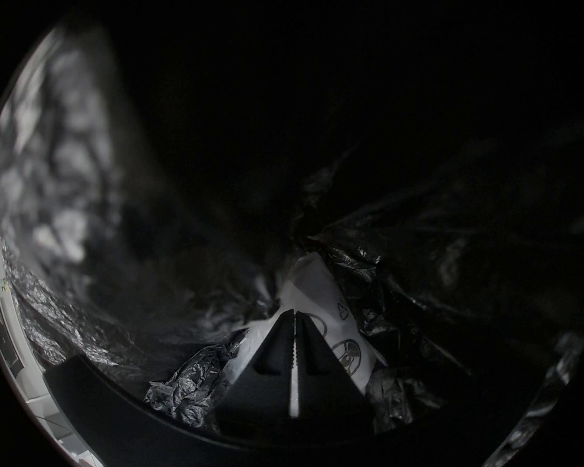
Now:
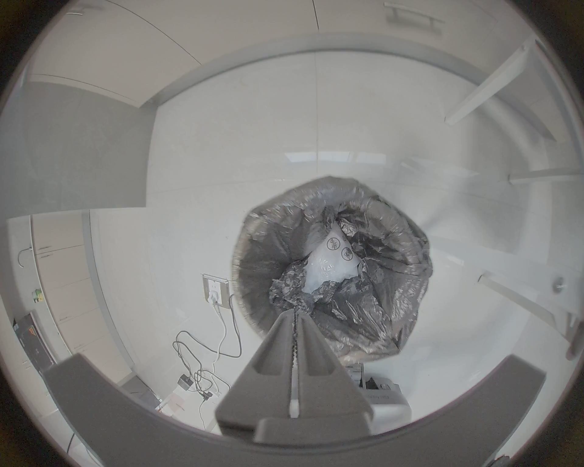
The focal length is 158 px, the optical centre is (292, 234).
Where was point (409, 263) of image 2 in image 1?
moved
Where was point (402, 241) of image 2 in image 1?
moved
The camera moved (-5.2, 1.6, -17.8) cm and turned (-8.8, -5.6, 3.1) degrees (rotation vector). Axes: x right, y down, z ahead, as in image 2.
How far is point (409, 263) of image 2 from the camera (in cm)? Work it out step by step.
Match in image 1: it moved, so can't triangulate
Depth ~ 14.2 cm
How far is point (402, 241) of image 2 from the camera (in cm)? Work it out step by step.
Match in image 1: it moved, so can't triangulate
Depth ~ 14.1 cm
